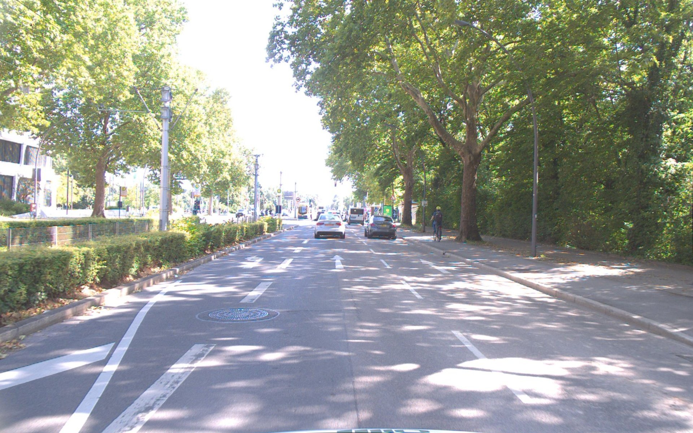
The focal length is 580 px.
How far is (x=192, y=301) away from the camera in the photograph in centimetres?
991

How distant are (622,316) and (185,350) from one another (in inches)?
273

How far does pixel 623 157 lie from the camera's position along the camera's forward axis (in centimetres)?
2347

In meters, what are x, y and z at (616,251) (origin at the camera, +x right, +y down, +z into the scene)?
(9.84, 1.37, 21.71)

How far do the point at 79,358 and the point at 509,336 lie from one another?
5.02m

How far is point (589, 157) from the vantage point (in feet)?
86.5

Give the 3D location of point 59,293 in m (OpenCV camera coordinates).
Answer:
(-4.52, 1.18, 8.99)

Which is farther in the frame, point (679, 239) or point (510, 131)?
point (510, 131)

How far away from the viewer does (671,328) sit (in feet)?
26.9

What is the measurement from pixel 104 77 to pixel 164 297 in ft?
119

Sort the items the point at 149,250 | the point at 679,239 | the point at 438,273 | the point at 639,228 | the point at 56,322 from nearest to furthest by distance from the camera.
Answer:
the point at 56,322 → the point at 149,250 → the point at 438,273 → the point at 679,239 → the point at 639,228

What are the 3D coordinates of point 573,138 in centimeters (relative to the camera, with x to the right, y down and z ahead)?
(980, -314, 2584)

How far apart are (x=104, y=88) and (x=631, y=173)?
1390 inches

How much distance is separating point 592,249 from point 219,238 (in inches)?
587

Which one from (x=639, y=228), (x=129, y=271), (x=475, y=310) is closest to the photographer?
(x=475, y=310)

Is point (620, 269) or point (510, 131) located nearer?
point (620, 269)

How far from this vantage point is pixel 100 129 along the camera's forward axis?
6008 cm

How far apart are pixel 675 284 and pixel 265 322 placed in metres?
9.11

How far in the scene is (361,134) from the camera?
53.5m

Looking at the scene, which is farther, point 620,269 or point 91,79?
point 91,79

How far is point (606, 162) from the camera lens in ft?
75.9

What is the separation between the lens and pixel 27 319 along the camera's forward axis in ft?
24.4

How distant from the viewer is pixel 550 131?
2735cm
